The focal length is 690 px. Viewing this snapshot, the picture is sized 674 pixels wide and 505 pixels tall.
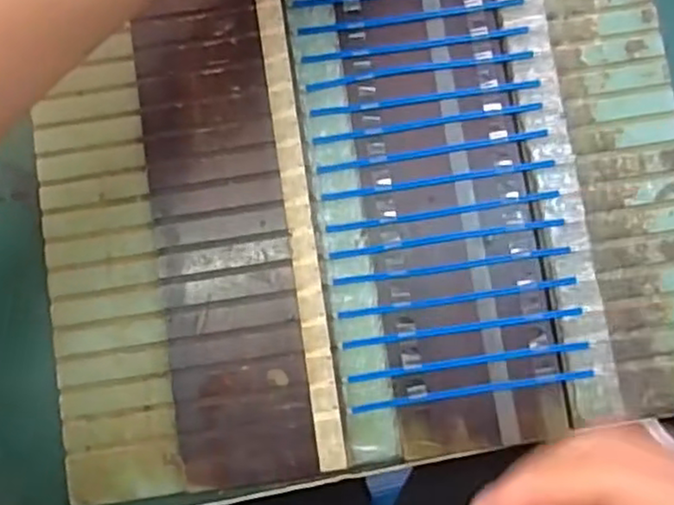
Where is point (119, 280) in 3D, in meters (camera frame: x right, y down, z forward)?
(-0.087, 0.012, 0.277)

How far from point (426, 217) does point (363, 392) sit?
0.07m

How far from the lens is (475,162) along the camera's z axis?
10.97 inches

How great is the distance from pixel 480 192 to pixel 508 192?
1.1 centimetres

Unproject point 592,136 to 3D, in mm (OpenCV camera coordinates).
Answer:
(104, -47, 279)

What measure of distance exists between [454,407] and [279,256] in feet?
0.30

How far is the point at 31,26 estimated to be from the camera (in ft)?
0.61

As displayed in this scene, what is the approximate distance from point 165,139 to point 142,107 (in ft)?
0.06

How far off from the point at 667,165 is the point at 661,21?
0.06 meters

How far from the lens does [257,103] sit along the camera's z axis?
10.97 inches

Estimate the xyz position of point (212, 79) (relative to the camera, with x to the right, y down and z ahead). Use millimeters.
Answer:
(-51, -70, 281)

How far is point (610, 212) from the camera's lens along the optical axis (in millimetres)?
275

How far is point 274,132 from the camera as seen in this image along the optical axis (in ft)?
0.91

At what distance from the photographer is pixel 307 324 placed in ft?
0.87

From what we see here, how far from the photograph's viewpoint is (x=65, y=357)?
0.27m

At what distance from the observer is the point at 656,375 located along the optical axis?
0.868 feet

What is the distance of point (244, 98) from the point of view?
279 millimetres

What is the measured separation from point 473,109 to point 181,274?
0.446 feet
